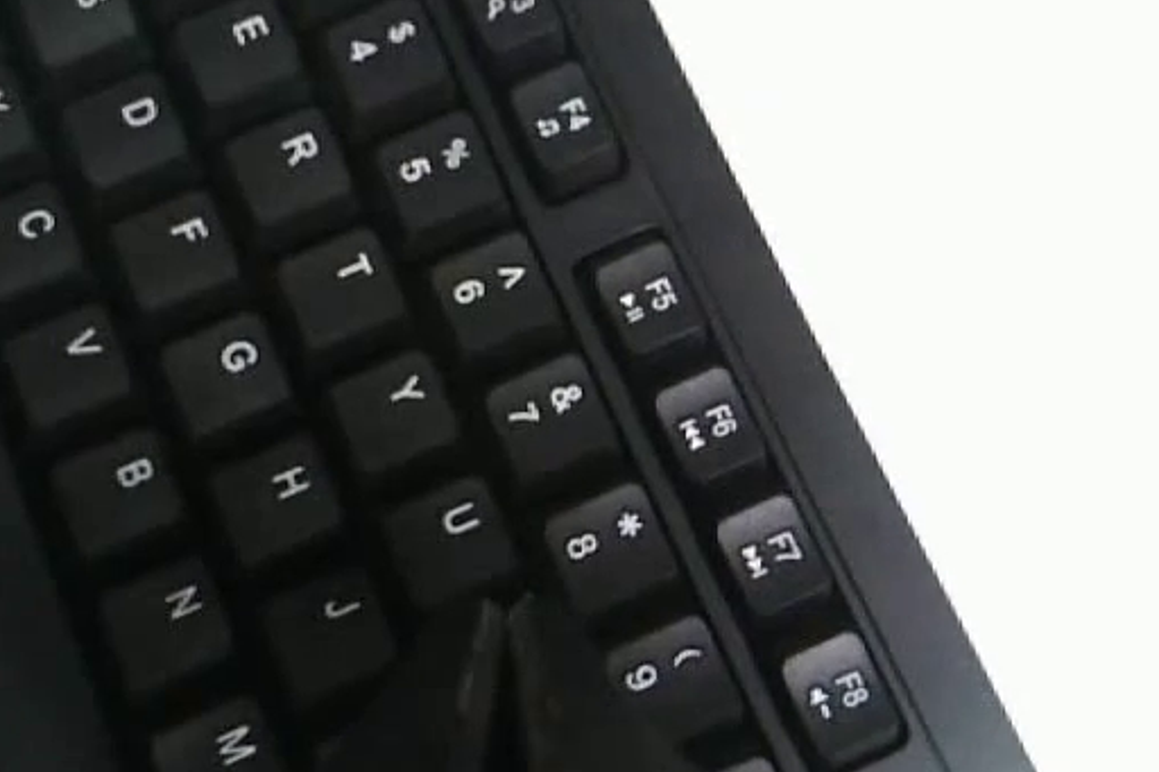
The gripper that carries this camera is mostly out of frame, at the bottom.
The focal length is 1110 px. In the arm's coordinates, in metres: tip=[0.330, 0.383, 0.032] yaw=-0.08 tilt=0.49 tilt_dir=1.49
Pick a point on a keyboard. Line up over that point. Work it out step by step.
Keyboard: pixel (268, 295)
Where the gripper would land: (497, 714)
Gap right in the picture: about -0.032 m
Gap up in the picture: about 0.055 m
Picture right, in the arm's axes = (cos(yaw), sin(yaw)) = (cos(-0.08), sin(-0.08)) = (0.997, -0.080)
Picture up, in the arm's axes = (-sin(yaw), cos(yaw)) = (0.080, 0.997)
Move = gap right * picture right + gap up * picture up = -0.032 * (0.997, -0.080) + 0.055 * (0.080, 0.997) = (-0.028, 0.057) m
Goal = tip + move = (0.330, 0.383) + (-0.028, 0.057) = (0.302, 0.440) m
Distance to move = sqrt((-0.028)^2 + 0.057^2) = 0.064 m
Lined up before moving (within 0.02 m)? 0.064 >= 0.02, so no
